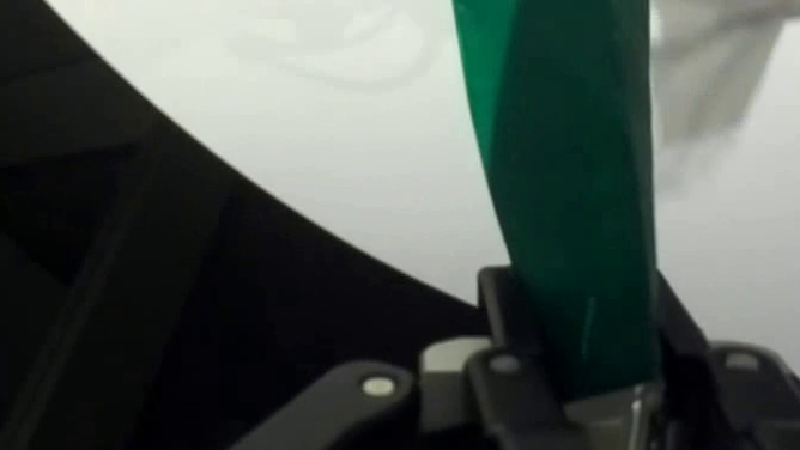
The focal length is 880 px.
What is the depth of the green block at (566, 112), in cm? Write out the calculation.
Actual span ≈ 2.9 cm
Edge pixels: (474, 126), (650, 100)
Span in pixels = sqrt((650 - 474)^2 + (126 - 100)^2) = 178 px
Depth = focal length * actual span / span in pixels = 880 * 2.9 / 178 = 14.3 cm
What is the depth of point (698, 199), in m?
0.48
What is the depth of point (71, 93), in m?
1.84
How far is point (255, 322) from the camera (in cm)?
160.0
